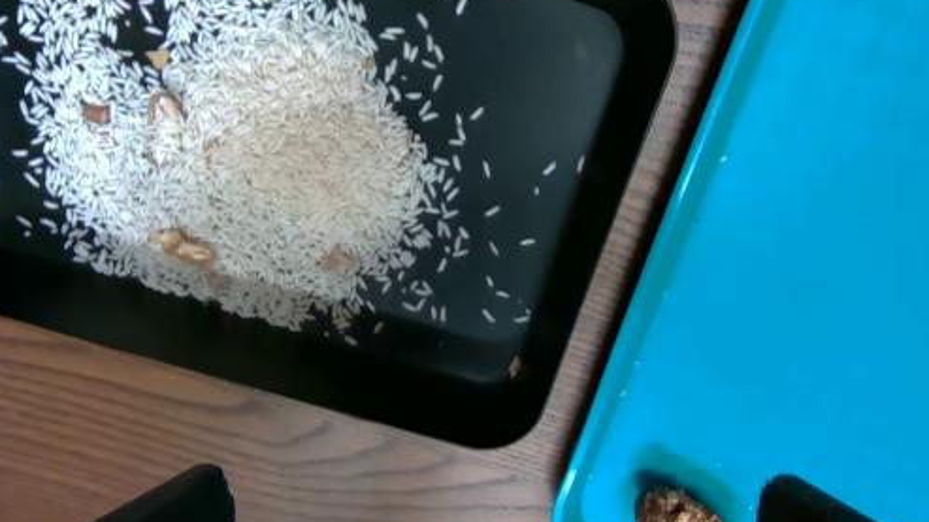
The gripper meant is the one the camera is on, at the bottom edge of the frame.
The gap from the gripper tips to the teal tray located at 858,347 is around 24 cm.
